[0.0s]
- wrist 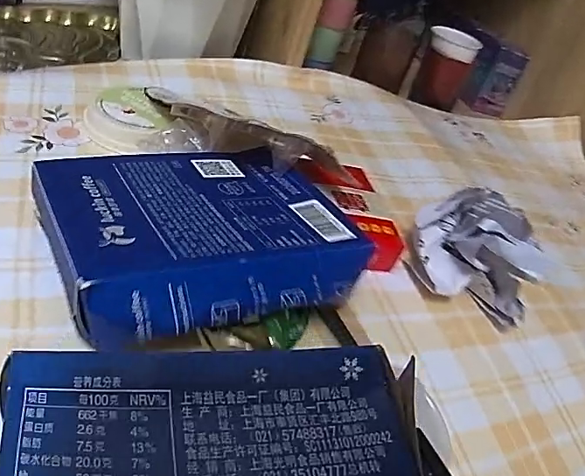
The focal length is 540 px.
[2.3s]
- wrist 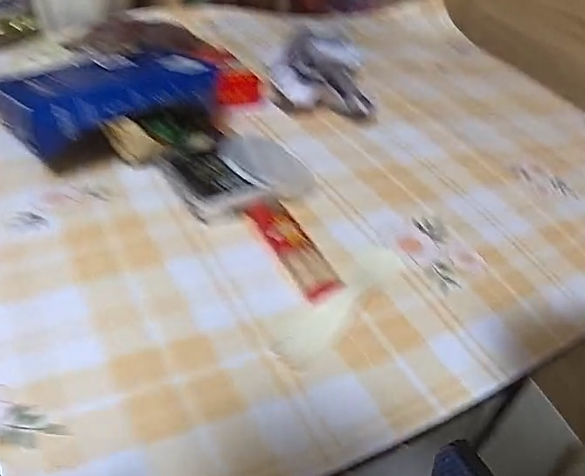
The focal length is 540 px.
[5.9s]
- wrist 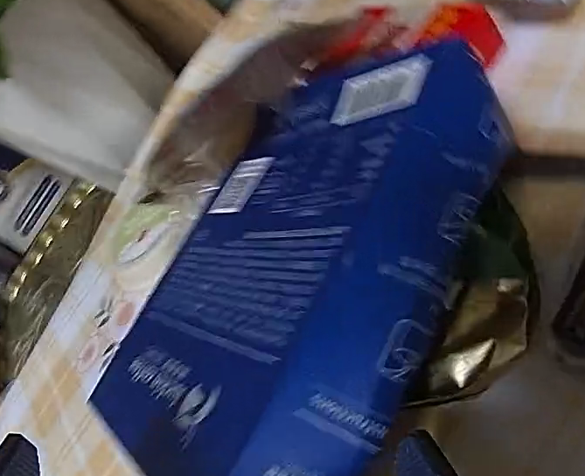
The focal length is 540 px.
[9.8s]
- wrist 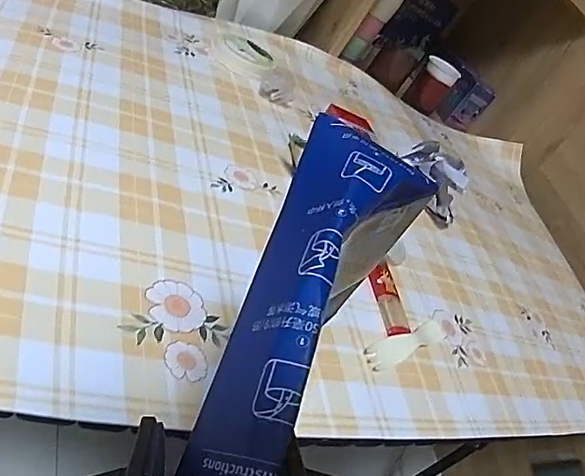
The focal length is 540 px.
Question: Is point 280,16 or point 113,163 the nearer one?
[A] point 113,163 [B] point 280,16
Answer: A

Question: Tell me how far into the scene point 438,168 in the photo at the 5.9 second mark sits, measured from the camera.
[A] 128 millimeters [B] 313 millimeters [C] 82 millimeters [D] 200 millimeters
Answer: A

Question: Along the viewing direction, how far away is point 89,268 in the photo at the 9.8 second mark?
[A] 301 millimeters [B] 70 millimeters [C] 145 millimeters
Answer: A

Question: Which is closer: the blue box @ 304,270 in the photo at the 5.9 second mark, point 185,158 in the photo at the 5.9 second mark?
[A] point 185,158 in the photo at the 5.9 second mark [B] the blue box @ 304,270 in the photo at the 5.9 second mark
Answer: B

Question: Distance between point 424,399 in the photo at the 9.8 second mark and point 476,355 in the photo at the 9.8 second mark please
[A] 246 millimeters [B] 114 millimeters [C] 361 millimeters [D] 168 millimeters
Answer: B

